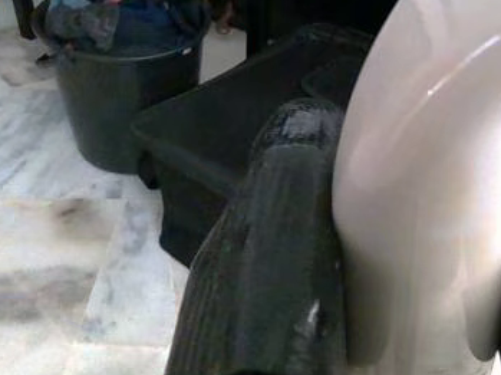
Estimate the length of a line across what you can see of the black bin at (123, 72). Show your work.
Actual size ≈ 25.0 cm
Endpoints: (61, 96), (201, 43)
Size in pixels = √((201 - 61)² + (96 - 43)²) = 150 px
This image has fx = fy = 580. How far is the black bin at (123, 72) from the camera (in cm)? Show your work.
Distance from the camera = focal length · actual size / size in pixels = 580 · 25.0 / 150 = 96.7 cm
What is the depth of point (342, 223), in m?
0.063
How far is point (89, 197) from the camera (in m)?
0.981
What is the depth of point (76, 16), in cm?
92.9
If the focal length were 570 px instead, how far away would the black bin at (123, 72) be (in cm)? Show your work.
Distance from the camera = focal length · actual size / size in pixels = 570 · 25.0 / 150 = 95.0 cm
